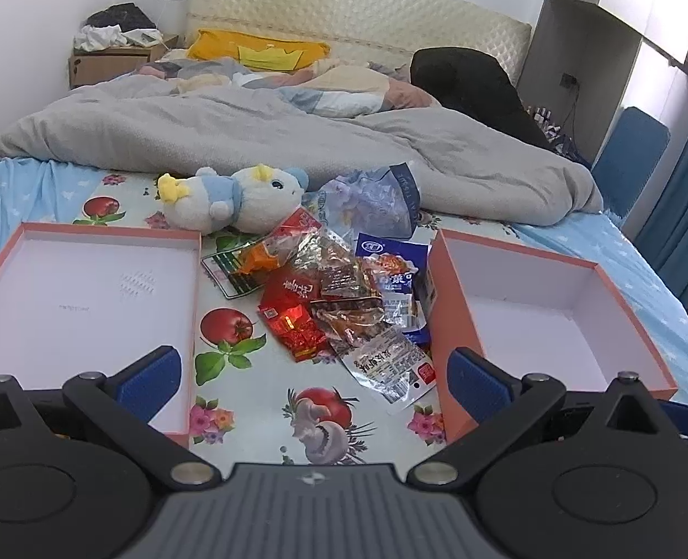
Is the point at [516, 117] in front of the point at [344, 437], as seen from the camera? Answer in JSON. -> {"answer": false}
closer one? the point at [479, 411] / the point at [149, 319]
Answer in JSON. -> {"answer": "point at [479, 411]"}
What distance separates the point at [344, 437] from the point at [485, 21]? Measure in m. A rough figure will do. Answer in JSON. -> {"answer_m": 2.18}
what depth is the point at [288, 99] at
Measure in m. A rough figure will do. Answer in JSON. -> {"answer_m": 1.11}
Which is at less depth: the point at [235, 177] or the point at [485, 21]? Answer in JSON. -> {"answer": "point at [235, 177]"}
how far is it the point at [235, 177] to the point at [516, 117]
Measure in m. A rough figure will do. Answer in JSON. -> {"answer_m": 1.09}
